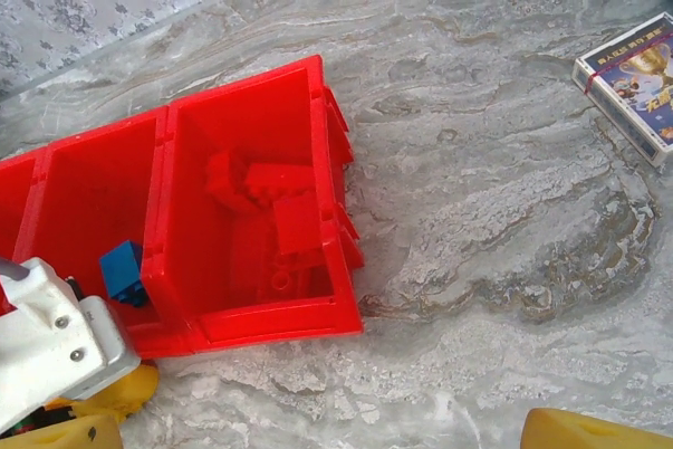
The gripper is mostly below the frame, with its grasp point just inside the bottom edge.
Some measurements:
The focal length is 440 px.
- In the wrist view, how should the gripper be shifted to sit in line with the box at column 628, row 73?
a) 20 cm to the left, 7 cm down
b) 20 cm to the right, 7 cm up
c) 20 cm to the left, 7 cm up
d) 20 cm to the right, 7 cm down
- b) 20 cm to the right, 7 cm up
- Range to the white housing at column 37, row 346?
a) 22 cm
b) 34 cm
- a) 22 cm
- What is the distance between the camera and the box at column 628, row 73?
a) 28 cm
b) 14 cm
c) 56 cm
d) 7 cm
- a) 28 cm
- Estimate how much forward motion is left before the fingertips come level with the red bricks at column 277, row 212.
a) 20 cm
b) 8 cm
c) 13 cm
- a) 20 cm
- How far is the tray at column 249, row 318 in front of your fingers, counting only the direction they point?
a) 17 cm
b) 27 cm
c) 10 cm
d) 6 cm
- a) 17 cm
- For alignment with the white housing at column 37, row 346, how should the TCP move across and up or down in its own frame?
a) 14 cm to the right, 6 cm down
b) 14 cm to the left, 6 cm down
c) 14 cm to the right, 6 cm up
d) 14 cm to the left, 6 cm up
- b) 14 cm to the left, 6 cm down
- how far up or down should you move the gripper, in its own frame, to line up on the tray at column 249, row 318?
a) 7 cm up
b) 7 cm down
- b) 7 cm down
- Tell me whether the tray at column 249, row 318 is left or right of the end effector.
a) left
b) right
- a) left
